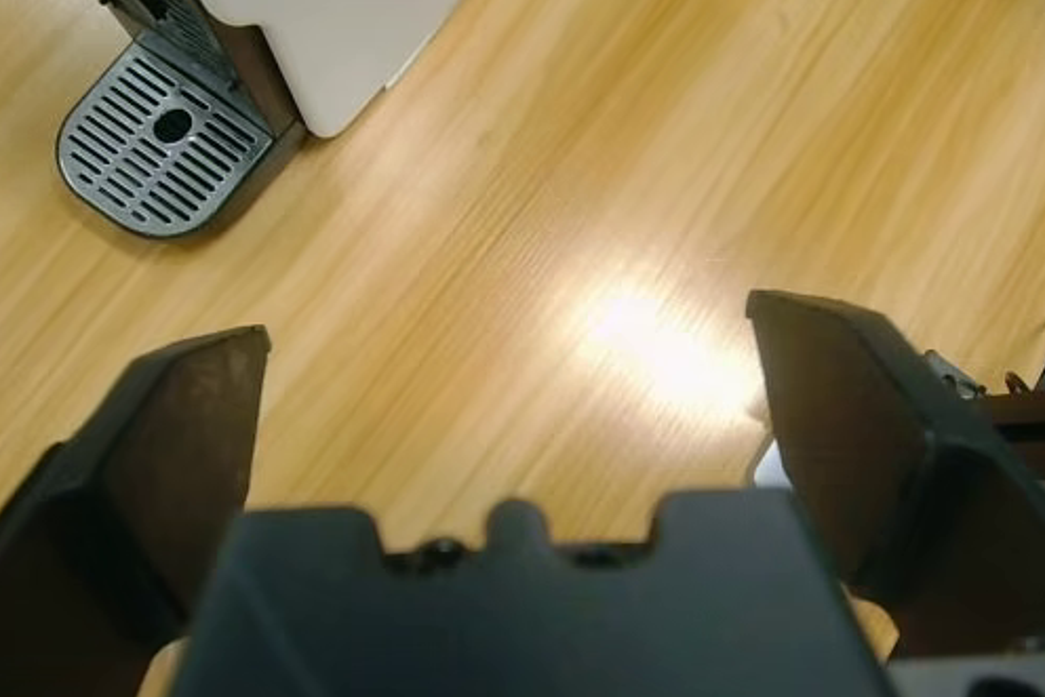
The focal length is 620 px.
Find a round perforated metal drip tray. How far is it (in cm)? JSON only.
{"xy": [156, 152], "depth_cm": 29.5}
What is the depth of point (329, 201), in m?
0.33
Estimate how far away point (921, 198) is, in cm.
35.2
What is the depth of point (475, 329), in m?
0.32
